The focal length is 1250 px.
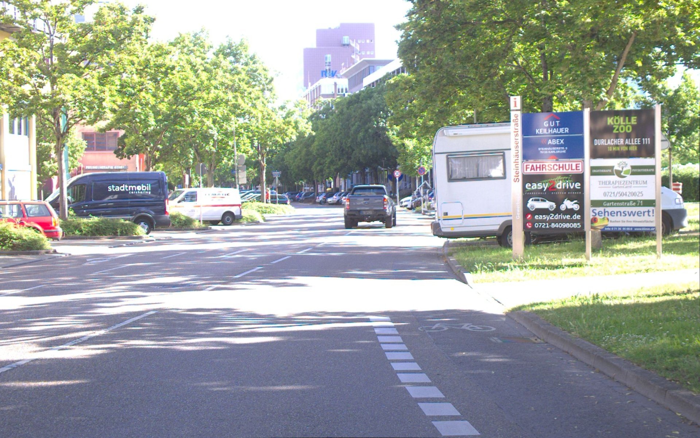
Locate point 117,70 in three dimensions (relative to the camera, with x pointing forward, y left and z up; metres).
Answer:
(45.30, 8.33, 5.17)

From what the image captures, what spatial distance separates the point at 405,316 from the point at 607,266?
7933 millimetres

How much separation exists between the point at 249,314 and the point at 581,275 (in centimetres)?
762

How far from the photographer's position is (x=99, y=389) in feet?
32.1

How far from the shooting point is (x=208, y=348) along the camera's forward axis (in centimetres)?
1239

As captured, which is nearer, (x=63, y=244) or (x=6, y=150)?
(x=63, y=244)

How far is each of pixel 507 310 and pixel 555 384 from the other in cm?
646

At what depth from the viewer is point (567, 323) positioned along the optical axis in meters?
13.5

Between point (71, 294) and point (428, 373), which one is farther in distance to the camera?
point (71, 294)

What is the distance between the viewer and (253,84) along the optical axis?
68104 mm

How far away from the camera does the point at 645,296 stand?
16.3 metres

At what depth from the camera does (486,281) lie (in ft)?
68.7

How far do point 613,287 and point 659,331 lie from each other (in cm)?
654

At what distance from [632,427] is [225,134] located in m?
61.2

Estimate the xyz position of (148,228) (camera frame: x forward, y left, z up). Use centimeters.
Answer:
(4630, 737, -51)

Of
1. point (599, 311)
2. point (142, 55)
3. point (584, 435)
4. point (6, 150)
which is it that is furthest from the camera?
point (6, 150)

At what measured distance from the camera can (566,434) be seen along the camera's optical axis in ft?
26.7

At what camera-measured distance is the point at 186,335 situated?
13552 mm

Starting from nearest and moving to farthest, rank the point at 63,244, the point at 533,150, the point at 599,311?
1. the point at 599,311
2. the point at 533,150
3. the point at 63,244

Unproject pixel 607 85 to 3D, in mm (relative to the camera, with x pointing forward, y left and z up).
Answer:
(25026, -5196, 2571)

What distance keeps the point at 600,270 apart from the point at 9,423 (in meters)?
15.1

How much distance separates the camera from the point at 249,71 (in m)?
69.1
